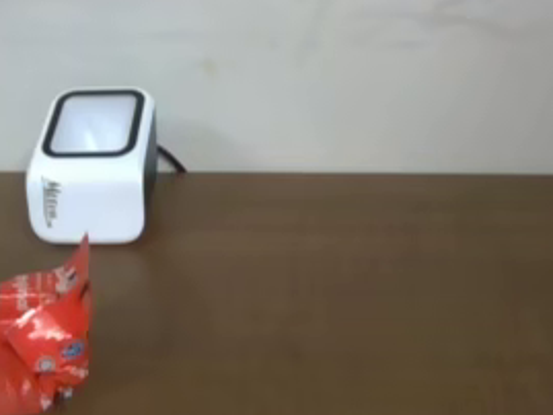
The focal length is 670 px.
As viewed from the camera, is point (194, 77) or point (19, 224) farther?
point (194, 77)

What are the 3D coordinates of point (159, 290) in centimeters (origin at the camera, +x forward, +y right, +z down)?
(45.0, -8.1, 5.7)

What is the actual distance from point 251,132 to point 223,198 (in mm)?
76

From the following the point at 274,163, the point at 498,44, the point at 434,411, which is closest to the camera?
the point at 434,411

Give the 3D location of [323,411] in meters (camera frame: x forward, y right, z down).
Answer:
(0.346, 0.024, 0.107)

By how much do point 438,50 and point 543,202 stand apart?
0.154m

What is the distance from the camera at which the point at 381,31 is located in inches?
23.04

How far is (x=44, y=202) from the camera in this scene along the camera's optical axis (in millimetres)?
490

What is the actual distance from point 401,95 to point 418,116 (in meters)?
0.024

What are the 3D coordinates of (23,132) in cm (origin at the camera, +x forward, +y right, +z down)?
(63.2, -24.7, -7.4)

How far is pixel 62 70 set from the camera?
1.990 feet

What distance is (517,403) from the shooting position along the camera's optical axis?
358mm

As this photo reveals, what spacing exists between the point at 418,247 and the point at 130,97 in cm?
26.0

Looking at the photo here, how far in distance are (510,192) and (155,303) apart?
335mm

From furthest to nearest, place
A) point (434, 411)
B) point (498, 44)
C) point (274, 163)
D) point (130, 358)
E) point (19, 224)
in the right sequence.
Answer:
point (274, 163) > point (498, 44) > point (19, 224) > point (130, 358) > point (434, 411)

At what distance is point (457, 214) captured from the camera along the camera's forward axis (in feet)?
1.840

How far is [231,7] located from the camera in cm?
58.0

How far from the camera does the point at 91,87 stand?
613mm

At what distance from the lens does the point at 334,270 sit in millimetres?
479

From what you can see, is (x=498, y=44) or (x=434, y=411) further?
(x=498, y=44)

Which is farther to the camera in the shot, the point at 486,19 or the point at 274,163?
the point at 274,163

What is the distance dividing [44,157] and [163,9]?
0.580 feet

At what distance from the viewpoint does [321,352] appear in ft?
1.286
